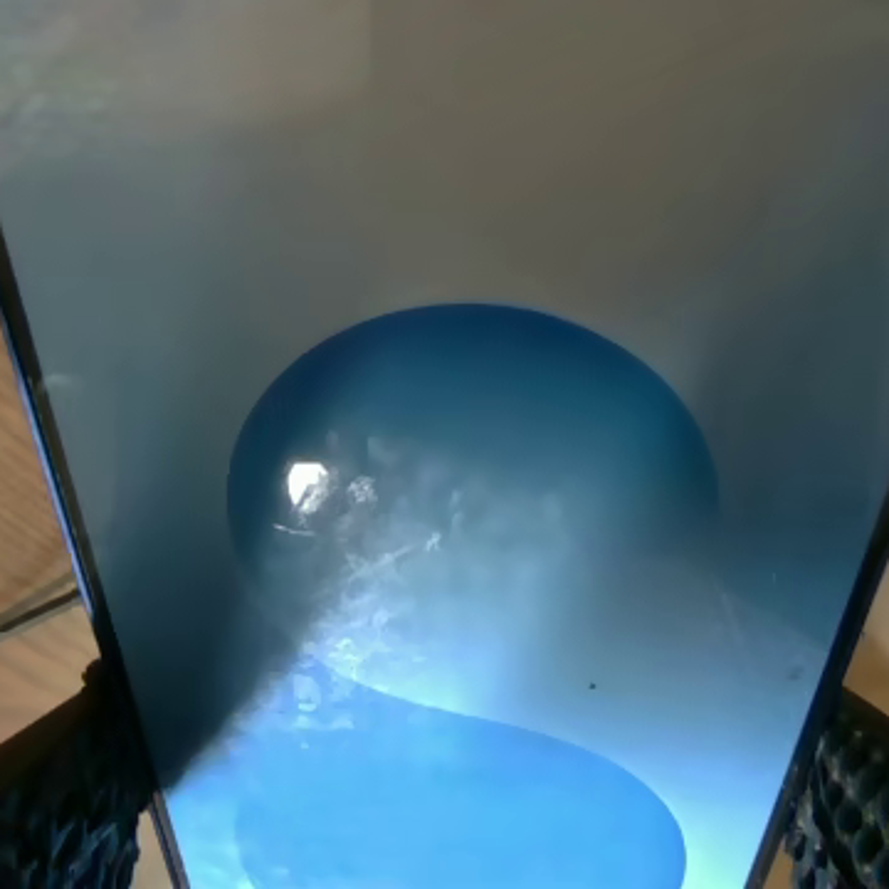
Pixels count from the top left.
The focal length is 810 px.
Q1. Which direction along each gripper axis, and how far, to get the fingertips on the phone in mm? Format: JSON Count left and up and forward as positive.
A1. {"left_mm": -3, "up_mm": 55, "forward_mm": -6}

